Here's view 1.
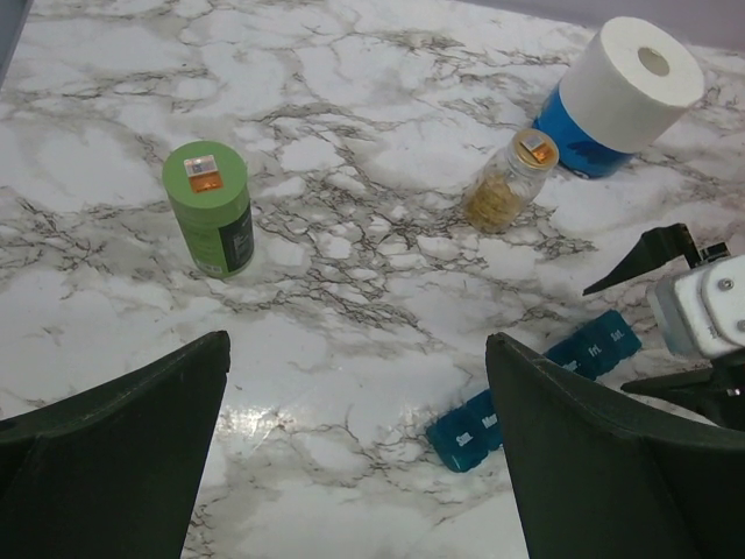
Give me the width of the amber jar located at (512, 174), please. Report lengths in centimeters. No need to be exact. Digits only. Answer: 5
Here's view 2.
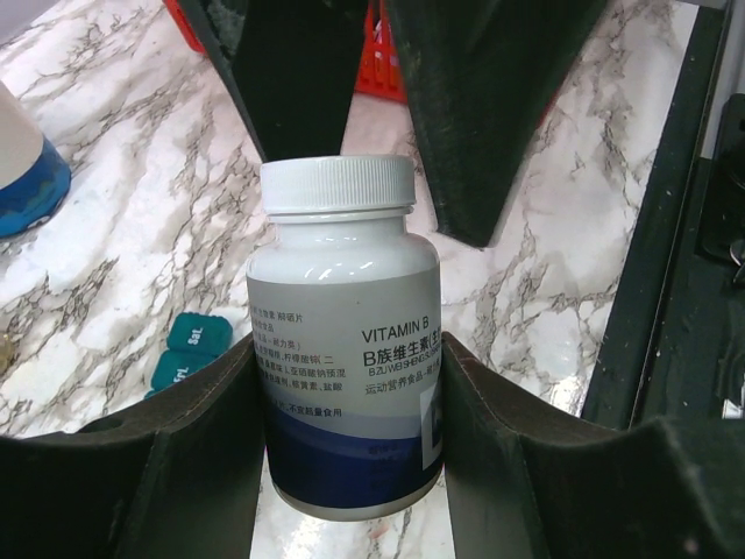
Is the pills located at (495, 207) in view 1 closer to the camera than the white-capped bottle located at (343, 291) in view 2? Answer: No.
